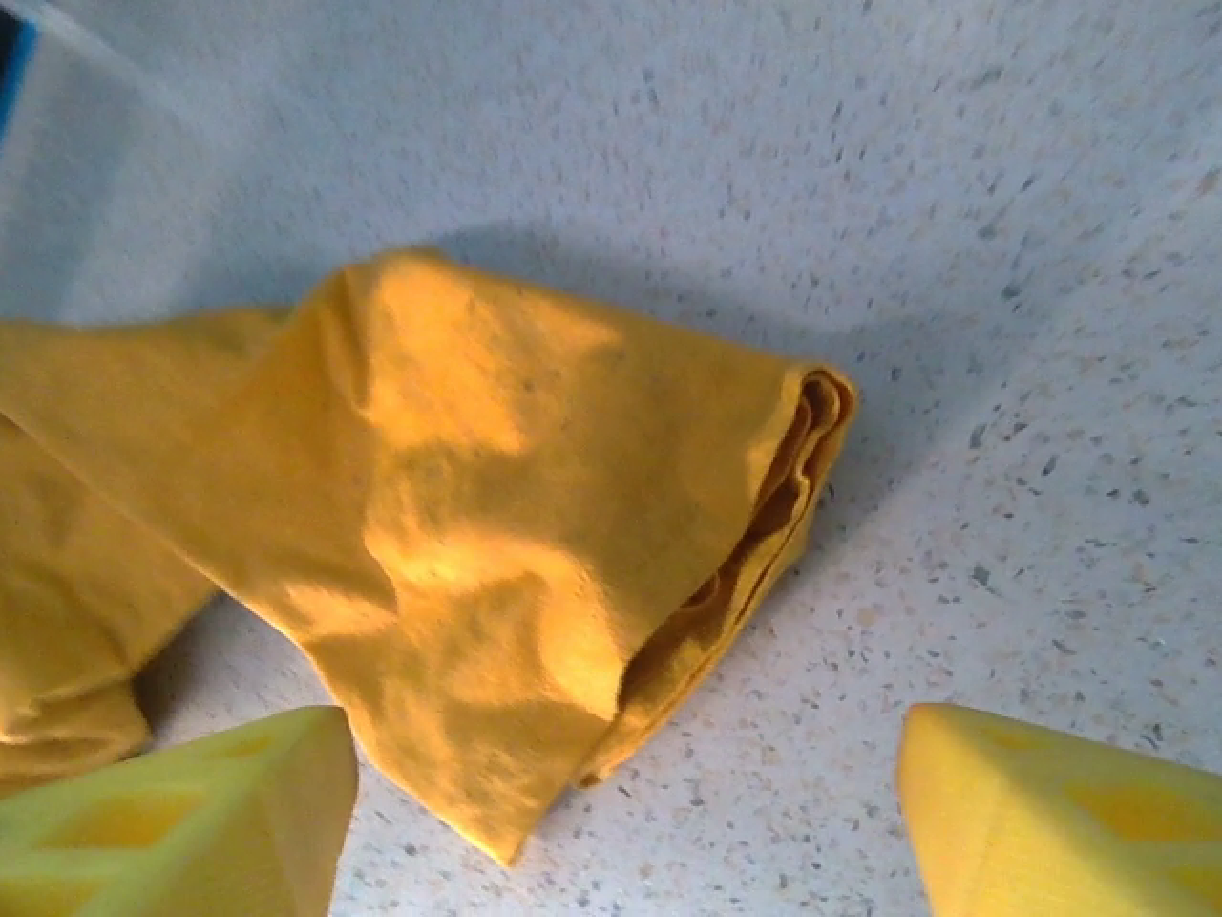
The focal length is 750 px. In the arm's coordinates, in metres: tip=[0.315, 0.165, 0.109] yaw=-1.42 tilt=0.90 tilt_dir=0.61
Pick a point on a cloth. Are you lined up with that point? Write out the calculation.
Cloth: pixel (478, 516)
Spot straight below the gripper: (832, 728)
Offset right in the image ≈ -0.082 m
Offset up in the image ≈ 0.055 m
Image right, in the arm's axes = (cos(yaw), sin(yaw)) = (cos(-1.42), sin(-1.42)) = (0.150, -0.989)
Image up, in the arm's axes = (-sin(yaw), cos(yaw)) = (0.989, 0.150)
Move = offset right × image right + offset up × image up = -0.082 × (0.150, -0.989) + 0.055 × (0.989, 0.150) = (0.042, 0.089) m
Goal = tip + move = (0.315, 0.165) + (0.042, 0.089) = (0.357, 0.254) m
Distance to move = √(0.042² + 0.089²) = 0.098 m
Lined up (within 0.02 m)? 0.098 ≥ 0.02, so no
